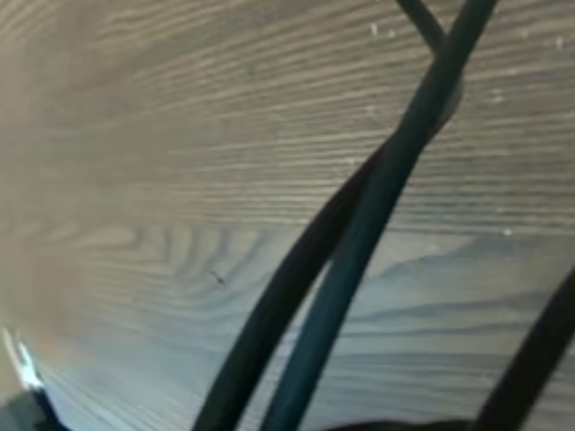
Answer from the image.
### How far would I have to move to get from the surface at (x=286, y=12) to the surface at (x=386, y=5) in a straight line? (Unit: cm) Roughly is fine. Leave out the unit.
5

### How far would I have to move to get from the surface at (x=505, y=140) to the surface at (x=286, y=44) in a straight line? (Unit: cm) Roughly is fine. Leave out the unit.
9

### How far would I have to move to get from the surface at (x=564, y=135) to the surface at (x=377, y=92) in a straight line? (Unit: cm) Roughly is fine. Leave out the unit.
7

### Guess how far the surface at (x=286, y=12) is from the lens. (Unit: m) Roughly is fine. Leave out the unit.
0.26

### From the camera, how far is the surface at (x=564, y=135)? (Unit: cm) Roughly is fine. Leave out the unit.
19

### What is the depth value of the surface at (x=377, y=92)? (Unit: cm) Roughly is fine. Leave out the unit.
24

